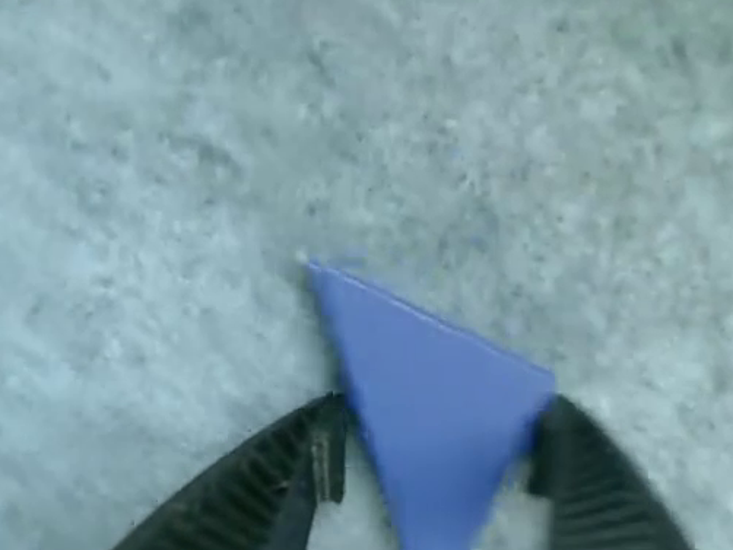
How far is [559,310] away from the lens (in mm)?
115

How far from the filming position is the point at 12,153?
114 millimetres

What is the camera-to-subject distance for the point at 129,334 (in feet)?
0.375

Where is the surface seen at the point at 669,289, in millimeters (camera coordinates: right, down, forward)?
(54, 3, 115)

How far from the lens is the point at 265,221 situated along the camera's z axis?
0.115 meters

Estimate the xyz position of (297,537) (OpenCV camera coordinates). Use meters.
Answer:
(-0.010, 0.039, 0.098)

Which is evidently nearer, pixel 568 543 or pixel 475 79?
pixel 568 543

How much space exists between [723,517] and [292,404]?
0.258 ft

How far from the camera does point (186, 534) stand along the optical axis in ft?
0.286

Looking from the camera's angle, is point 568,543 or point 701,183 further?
point 701,183

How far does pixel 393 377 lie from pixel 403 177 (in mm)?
35

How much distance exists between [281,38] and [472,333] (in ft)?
0.201

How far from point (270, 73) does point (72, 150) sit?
0.119 ft

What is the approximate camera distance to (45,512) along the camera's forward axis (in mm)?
114

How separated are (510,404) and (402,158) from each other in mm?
46

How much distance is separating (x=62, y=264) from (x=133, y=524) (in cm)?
4.6

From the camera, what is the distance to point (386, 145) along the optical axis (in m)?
0.116

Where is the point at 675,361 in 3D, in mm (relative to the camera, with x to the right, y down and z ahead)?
(55, 15, 115)

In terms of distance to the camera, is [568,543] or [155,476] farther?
[155,476]

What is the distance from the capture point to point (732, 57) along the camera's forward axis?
117mm

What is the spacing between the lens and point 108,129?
4.51 inches
